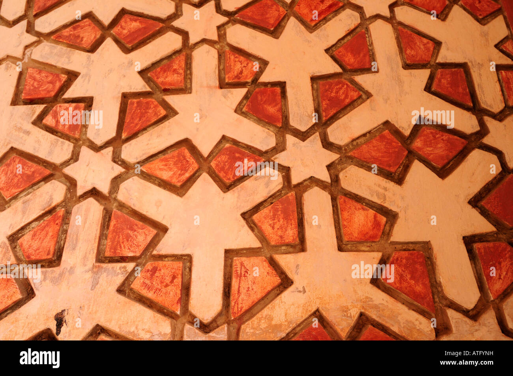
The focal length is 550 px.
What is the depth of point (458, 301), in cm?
77.9
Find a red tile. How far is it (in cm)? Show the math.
Position in the image: (412, 277)
Edge pixels: (398, 251), (432, 312)
Size in the image = sqrt((432 - 398)**2 + (312 - 251)**2) = 70 px
Actual size ~ 10.0 cm
Depth = focal length * actual size / size in the image = 550 * 10.0 / 70 = 78.6 cm
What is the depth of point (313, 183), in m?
0.840
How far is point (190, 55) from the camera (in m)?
0.923
